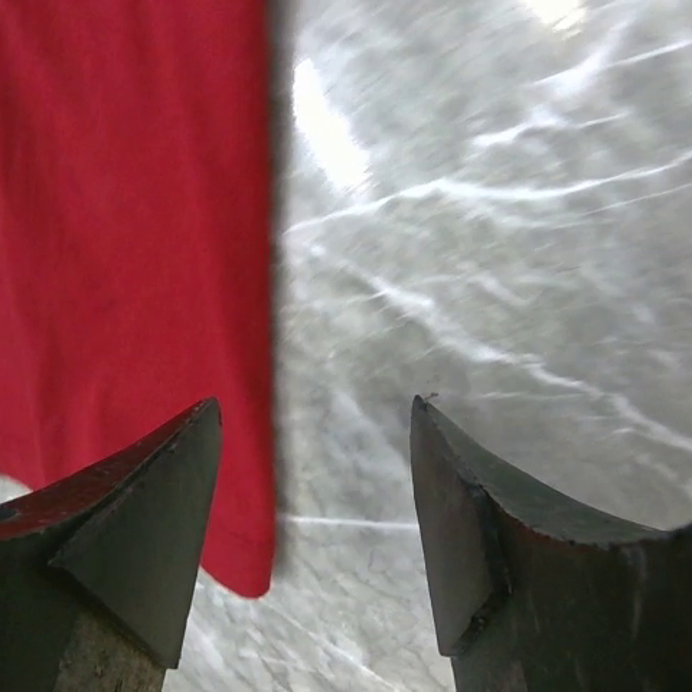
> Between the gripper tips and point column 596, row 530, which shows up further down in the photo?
In the photo, point column 596, row 530 appears further down.
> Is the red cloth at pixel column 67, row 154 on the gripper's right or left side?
For alignment with the red cloth at pixel column 67, row 154, the direction of travel is left.
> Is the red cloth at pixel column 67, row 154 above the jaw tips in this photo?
Yes.
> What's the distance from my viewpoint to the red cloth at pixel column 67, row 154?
Seen from the camera, the red cloth at pixel column 67, row 154 lies at a depth of 19.2 cm.
